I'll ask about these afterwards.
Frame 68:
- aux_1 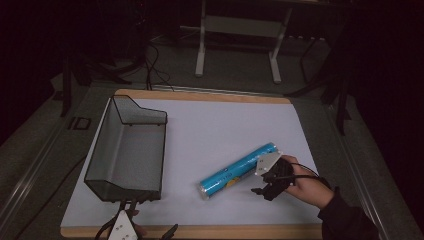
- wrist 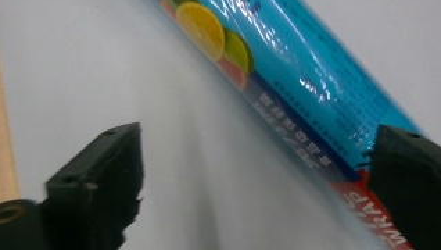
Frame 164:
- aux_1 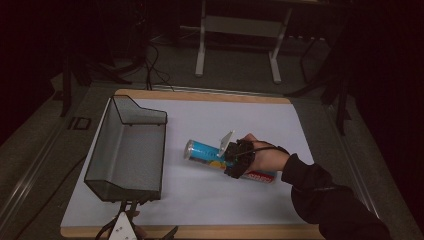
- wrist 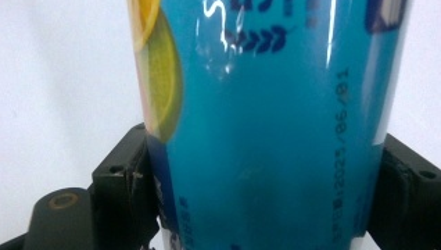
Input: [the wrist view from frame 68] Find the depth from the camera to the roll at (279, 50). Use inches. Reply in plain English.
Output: 5.6 in.
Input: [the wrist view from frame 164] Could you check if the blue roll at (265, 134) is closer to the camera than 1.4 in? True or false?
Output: False.
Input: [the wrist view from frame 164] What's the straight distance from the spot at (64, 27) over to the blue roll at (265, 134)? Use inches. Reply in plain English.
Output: Looks like 5.8 in.
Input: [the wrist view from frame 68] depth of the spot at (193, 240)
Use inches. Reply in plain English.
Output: It's 7.0 in away.
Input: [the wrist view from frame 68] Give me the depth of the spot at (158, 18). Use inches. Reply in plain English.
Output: 7.6 in from the camera.
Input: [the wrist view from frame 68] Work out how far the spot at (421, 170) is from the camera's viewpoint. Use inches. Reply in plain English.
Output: About 3.0 in from the camera.
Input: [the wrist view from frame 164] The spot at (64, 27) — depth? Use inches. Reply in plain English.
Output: Somewhere near 6.3 in.
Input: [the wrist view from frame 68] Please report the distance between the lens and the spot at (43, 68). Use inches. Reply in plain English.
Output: Roughly 6.9 in.
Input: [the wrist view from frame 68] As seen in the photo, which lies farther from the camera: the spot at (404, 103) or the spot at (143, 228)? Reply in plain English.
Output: The spot at (404, 103) sits farther back.
